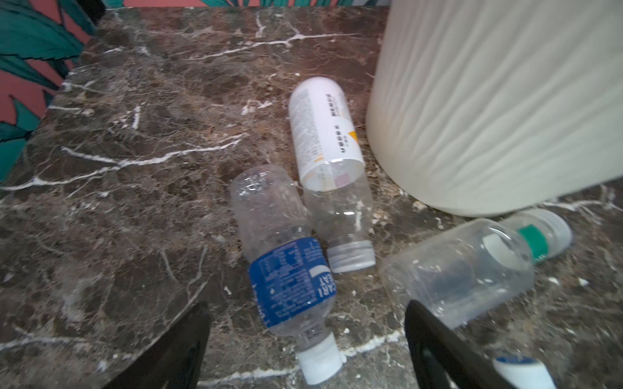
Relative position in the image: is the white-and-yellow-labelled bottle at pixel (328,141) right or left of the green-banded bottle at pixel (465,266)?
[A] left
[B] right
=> A
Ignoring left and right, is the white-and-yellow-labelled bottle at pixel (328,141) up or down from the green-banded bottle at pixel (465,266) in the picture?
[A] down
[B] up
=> B
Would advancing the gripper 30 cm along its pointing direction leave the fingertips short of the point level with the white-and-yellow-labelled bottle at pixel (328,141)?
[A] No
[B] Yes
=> A
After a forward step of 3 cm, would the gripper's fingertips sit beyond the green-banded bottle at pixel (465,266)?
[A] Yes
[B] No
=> B
